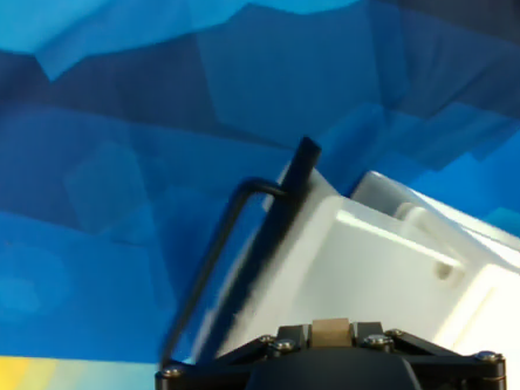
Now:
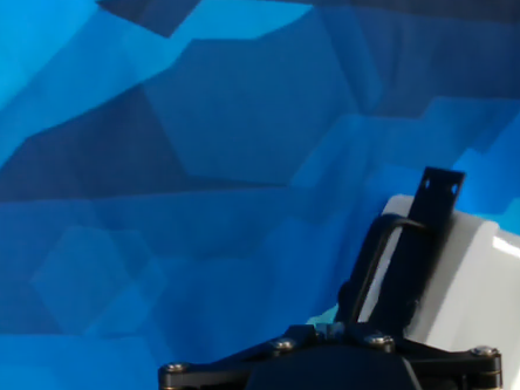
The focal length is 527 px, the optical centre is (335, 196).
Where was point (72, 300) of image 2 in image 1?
[93, 204]
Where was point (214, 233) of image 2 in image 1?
[227, 178]
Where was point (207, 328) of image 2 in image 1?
[202, 257]
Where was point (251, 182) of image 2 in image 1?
[269, 141]
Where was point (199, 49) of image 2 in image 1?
[252, 13]
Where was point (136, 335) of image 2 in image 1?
[140, 247]
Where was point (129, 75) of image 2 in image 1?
[185, 22]
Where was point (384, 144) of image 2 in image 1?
[396, 136]
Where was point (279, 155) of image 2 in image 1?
[299, 123]
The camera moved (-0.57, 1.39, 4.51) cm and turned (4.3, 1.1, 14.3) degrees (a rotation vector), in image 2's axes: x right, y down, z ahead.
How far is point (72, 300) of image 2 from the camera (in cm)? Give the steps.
Match in image 1: (93, 204)
Lens distortion: small
Corrected for the turn = (93, 204) rotated by (-4.3, -1.1, -14.3) degrees = (93, 305)
Shift in x = 93 − 72 = 21 px
Pixels from centre = 93 − 335 = -242 px
Depth = (focal length × move right − pixels from centre × move ahead) / shift = (527 × (-0.57) − (-242) × 4.51) / 21 = (-300.39 − (-1091.42)) / 21 = 791.03 / 21 = 37.7 cm
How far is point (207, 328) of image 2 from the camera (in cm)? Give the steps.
Match in image 1: (202, 257)
Lens distortion: small
Corrected for the turn = (202, 257) rotated by (-4.3, -1.1, -14.3) degrees = (214, 331)
Shift in x = 214 − 207 = 7 px, too small to triangulate
Depth ≈ 41.2 cm
